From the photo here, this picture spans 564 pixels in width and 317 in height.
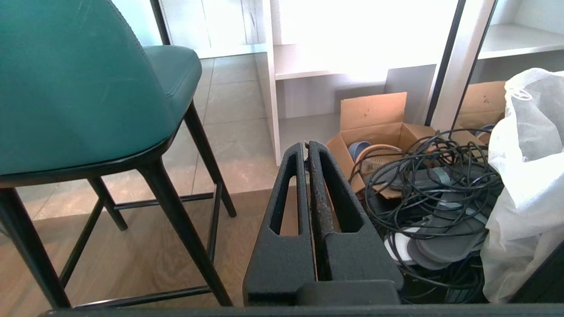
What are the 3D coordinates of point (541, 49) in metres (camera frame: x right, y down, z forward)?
(0.863, -0.368, 0.944)

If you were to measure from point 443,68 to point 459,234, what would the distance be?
626mm

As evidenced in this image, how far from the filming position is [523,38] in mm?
1017

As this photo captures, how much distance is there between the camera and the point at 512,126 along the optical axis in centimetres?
54.8

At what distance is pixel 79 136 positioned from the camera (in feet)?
1.214

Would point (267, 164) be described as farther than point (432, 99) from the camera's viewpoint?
Yes

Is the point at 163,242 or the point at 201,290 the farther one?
the point at 163,242

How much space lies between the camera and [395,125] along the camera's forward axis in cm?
104.5

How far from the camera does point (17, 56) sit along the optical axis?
0.289 m

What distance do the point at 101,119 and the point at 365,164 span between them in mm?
749

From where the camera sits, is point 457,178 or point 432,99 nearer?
point 457,178

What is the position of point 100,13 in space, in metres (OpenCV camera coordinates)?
(-0.199, -0.159, 0.305)

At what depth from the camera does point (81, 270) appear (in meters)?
0.892

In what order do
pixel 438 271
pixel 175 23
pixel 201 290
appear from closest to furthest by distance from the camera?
pixel 438 271 < pixel 201 290 < pixel 175 23

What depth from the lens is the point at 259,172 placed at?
1218 mm

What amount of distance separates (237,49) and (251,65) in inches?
14.38

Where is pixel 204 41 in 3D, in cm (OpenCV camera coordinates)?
(-68.6, -102.2, 243.4)

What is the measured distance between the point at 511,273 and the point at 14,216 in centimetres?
91.4

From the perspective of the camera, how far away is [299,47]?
43.42 inches

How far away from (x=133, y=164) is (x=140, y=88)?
0.412ft

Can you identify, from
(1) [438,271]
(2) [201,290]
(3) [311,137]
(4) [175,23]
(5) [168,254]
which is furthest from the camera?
(4) [175,23]

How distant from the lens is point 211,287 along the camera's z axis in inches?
26.30

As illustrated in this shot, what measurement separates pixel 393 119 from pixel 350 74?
34.3 centimetres
